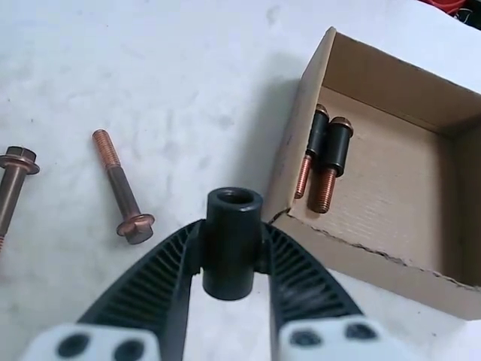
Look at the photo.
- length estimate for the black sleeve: 4.1 cm.
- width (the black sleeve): 2.1 cm.
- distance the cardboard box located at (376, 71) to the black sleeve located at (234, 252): 20.5 cm.
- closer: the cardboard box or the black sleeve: The black sleeve.
